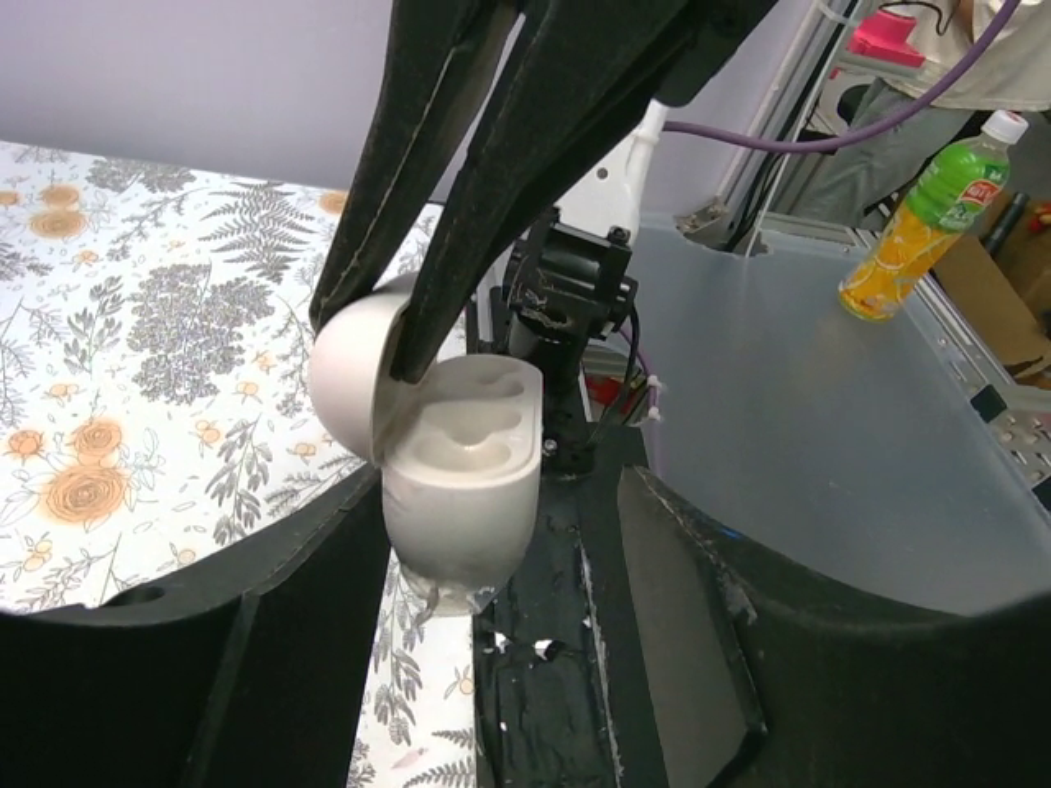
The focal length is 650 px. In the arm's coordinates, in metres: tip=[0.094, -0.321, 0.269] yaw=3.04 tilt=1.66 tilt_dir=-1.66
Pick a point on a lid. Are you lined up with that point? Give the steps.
Lid: at (355, 394)
Where the gripper would land if it went straight down: (506, 477)
Offset right in the image ≈ -0.031 m
Offset up in the image ≈ -0.030 m (measured in the arm's xy plane; from this camera angle, the point appears above the landing spot)
Image right, in the arm's axes = (cos(yaw), sin(yaw)) = (cos(3.04), sin(3.04)) = (-0.995, 0.101)
Image up, in the arm's axes = (-sin(yaw), cos(yaw)) = (-0.101, -0.995)
Move = offset right × image right + offset up × image up = -0.031 × (-0.995, 0.101) + (-0.030) × (-0.101, -0.995) = (0.034, 0.027) m
Goal = tip + move = (0.094, -0.321) + (0.034, 0.027) = (0.128, -0.294) m
Length of the move = √(0.034² + 0.027²) = 0.043 m
Lined up (within 0.02 m)? 0.043 ≥ 0.02, so no
